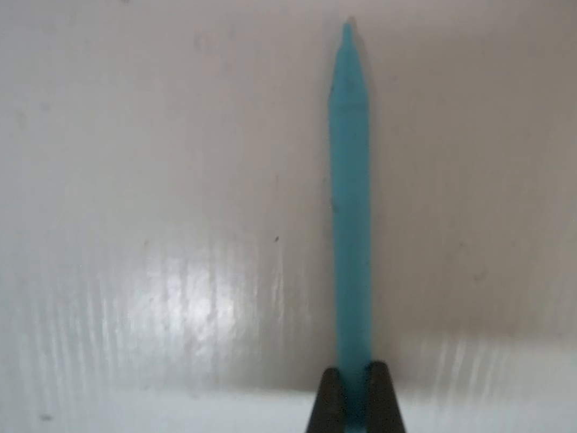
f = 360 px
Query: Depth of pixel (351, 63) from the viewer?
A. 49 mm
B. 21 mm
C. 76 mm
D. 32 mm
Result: C. 76 mm
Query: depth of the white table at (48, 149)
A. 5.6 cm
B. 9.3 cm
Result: B. 9.3 cm
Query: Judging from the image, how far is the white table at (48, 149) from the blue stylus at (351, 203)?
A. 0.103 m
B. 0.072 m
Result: B. 0.072 m
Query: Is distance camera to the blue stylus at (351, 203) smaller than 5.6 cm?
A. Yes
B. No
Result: B. No
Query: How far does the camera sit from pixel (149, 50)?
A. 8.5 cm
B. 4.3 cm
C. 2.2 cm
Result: A. 8.5 cm
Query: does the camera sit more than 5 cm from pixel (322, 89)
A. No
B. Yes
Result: B. Yes
